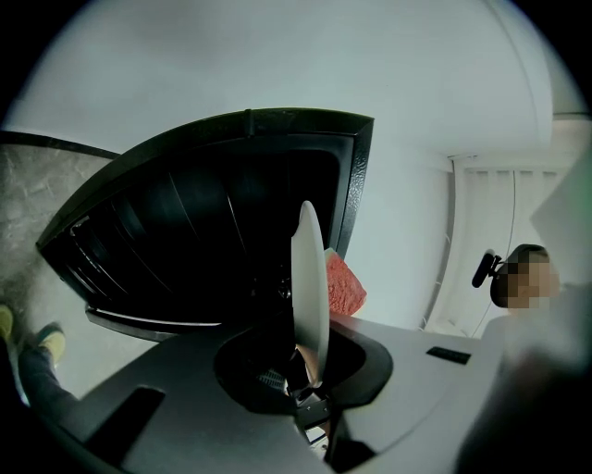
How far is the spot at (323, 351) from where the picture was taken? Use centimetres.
About 6.3 centimetres
